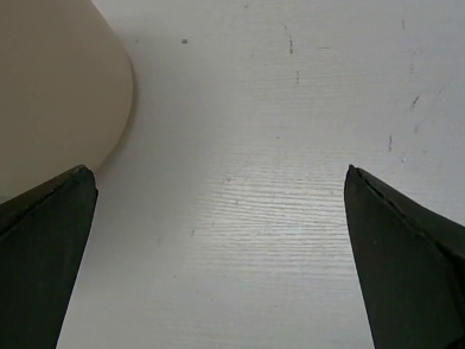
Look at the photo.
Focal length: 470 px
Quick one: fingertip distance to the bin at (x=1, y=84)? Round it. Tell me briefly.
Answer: 21 centimetres.
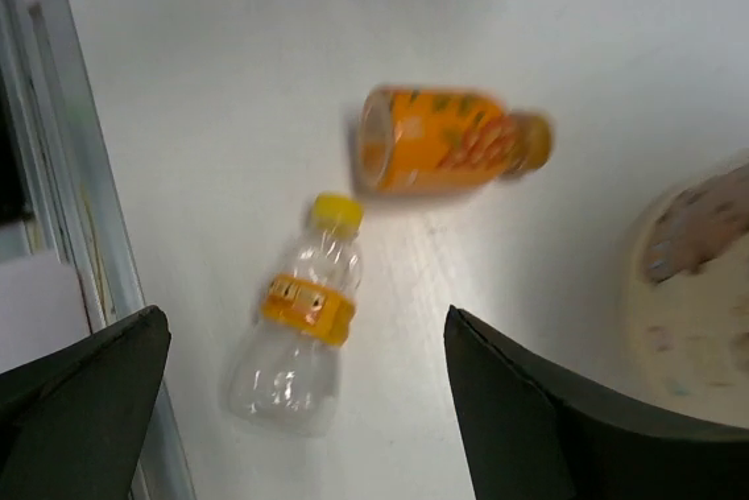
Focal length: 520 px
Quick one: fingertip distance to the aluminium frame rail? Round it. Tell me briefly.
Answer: 25 centimetres.
